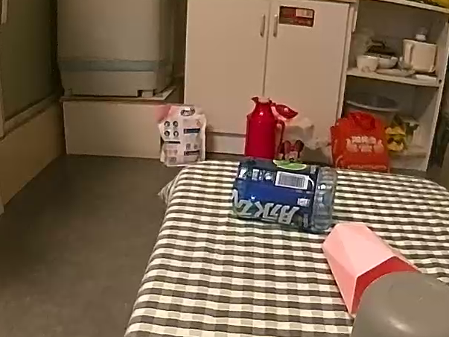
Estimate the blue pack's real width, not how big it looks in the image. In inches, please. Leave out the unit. 2.7
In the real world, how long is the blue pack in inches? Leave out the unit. 4.3
